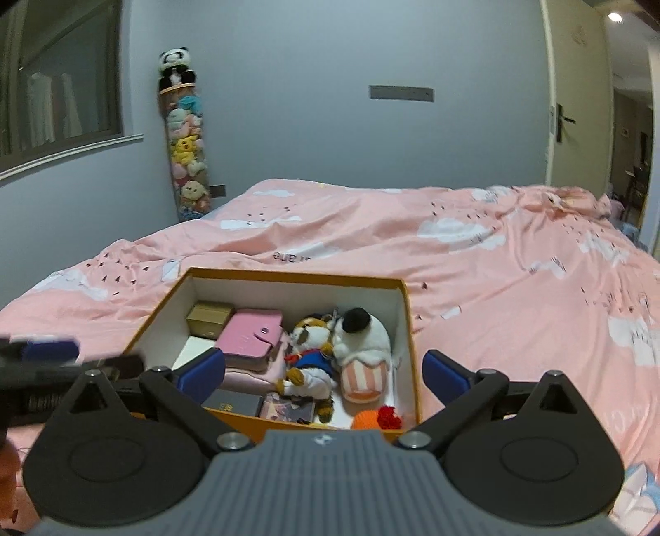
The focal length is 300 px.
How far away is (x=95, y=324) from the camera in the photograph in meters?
0.353

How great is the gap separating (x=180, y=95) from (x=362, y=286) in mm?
2033

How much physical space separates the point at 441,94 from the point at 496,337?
1901mm

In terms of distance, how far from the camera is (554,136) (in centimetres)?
142.4

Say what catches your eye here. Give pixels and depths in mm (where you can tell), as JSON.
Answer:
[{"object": "pink cloud-print bedspread", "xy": [495, 288]}, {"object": "orange yarn ball", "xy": [366, 418], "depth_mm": 291}, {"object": "wallet", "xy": [249, 336], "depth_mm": 371}]

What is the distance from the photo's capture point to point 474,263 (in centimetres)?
60.5

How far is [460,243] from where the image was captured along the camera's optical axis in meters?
0.665

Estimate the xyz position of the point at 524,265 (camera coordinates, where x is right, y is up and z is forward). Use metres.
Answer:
(0.445, 0.026, 0.584)

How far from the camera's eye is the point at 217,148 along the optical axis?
6.465 ft

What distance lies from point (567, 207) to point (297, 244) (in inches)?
39.43

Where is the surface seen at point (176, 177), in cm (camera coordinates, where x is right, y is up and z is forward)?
(-102.6, 69.1, 190.0)

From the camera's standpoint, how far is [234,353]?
344 millimetres

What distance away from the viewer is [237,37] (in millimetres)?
1588

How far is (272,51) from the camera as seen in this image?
163.8 centimetres

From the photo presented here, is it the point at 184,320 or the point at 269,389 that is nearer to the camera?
the point at 269,389

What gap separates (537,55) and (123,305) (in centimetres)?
251.1

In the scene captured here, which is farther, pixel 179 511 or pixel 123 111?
pixel 123 111

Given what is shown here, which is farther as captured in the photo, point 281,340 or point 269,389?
point 281,340
